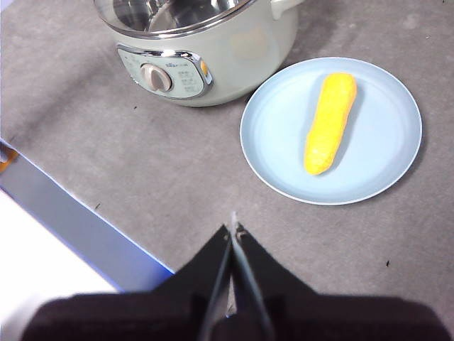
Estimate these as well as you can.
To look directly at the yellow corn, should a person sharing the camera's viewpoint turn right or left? right
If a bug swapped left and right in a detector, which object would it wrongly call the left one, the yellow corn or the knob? the yellow corn
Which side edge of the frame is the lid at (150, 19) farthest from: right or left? right
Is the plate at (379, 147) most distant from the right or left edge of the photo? left
